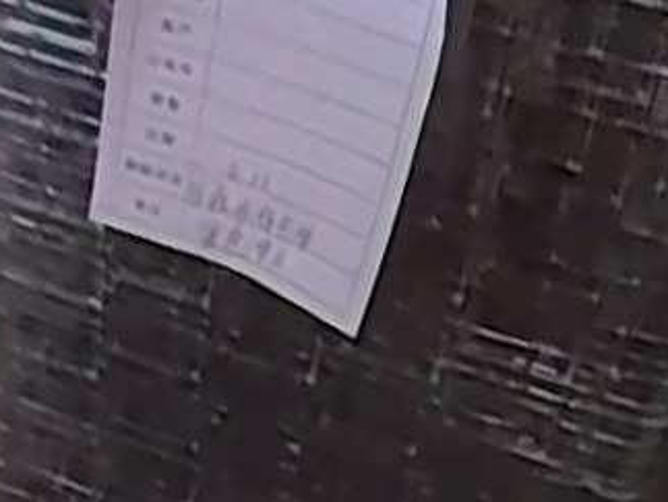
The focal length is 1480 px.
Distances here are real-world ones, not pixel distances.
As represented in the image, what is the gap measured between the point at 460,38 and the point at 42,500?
34.6 centimetres

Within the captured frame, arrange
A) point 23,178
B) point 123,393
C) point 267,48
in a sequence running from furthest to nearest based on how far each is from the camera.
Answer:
point 123,393 > point 23,178 > point 267,48

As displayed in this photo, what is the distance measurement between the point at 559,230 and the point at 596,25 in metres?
0.08

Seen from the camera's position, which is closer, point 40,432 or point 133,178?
point 133,178

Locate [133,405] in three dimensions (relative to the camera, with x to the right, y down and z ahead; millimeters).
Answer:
(-86, 67, 631)

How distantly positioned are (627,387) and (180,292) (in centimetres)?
17.4

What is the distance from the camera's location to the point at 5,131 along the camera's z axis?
1.825 ft

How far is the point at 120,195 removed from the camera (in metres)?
0.49

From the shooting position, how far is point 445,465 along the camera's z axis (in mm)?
579

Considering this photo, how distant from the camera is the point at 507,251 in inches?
19.73

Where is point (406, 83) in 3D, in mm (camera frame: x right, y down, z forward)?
(21, -50, 442)

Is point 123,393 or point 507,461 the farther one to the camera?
point 123,393

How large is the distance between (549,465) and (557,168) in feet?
0.46

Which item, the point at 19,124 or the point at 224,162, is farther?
the point at 19,124

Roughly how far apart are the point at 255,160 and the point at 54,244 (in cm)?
14.3

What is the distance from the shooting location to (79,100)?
1.712 feet

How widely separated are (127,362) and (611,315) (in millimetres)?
215

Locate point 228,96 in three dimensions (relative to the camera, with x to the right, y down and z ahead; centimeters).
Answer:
(-3.4, -4.9, 47.2)

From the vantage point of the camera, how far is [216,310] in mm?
574

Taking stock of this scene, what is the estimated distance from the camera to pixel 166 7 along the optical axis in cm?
46.0

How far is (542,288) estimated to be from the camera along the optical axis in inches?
19.90

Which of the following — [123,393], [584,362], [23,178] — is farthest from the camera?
[123,393]

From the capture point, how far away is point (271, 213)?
1.583 ft
